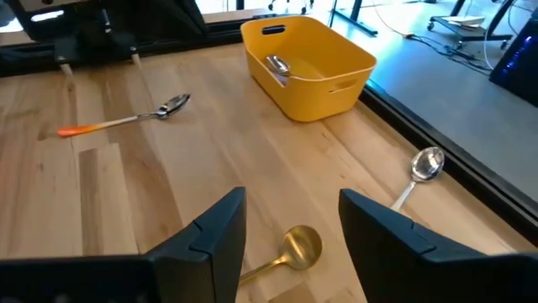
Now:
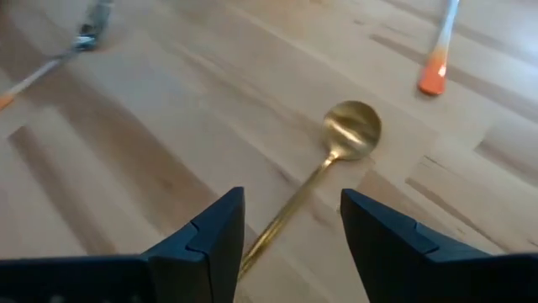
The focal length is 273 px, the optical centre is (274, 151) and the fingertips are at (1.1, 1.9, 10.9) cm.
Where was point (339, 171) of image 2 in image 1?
[282, 272]
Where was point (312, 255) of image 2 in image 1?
out of view
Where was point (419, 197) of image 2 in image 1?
out of view
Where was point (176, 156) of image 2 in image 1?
[178, 211]
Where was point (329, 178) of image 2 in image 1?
[273, 274]
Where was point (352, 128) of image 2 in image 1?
[302, 246]
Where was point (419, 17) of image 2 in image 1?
[383, 189]
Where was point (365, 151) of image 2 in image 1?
[303, 266]
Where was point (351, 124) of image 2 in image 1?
[302, 243]
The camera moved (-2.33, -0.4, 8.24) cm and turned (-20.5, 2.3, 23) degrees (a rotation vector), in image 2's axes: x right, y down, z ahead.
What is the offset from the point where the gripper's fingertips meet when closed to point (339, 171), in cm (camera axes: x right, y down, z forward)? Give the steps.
Match in image 1: (282, 272)
Lens distortion: small
Without the rotation = (282, 272) rotated by (20.5, -2.3, -23) degrees = (295, 160)
Disparity in x = 295 - 339 = -44 px
Pixels from centre = 295 - 274 = 21 px
Depth = (focal length * move right - pixels from centre * move ahead) / disparity = (273 * (-2.33) - 21 * 8.24) / (-44) = (-636.09 - 173.04) / (-44) = -809.13 / (-44) = 18.4 cm
Right of the camera = (x - centre x) * depth / focal length = (339 - 274) * 18.4 / 273 = 4.4 cm
Down from the camera = (y - centre y) * depth / focal length = (171 - 151) * 18.4 / 273 = 1.3 cm
Offset = (right, down, depth) - fingertips = (4.4, 1.3, 18.4) - (1.1, 1.9, 10.9) = (3.3, -0.6, 7.5) cm
Would closing now pinch that exact spot? no
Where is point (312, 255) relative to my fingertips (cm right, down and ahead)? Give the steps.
Match in image 1: out of view, so can't triangulate
Depth by eye ~ 16.5 cm
Right of the camera = (x - centre x) * depth / focal length = (312 - 274) * 16.5 / 273 = 2.3 cm
Down from the camera = (y - centre y) * depth / focal length = (255 - 151) * 16.5 / 273 = 6.3 cm
Offset = (right, down, depth) - fingertips = (2.3, 6.3, 16.5) - (1.1, 1.9, 10.9) = (1.2, 4.4, 5.6) cm
Would closing now pinch that exact spot? no
